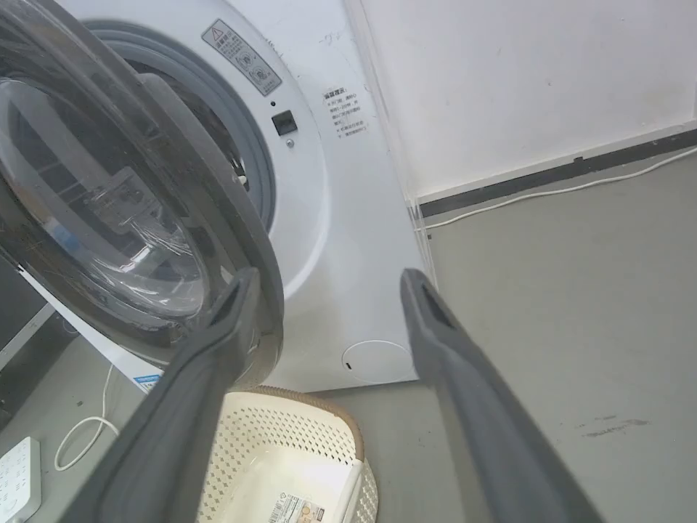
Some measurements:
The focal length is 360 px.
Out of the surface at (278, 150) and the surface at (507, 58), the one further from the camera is the surface at (507, 58).
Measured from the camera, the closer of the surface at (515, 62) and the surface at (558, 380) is the surface at (558, 380).
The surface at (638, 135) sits 87.2 cm from the camera.
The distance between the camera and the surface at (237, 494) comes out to 57.0 cm.
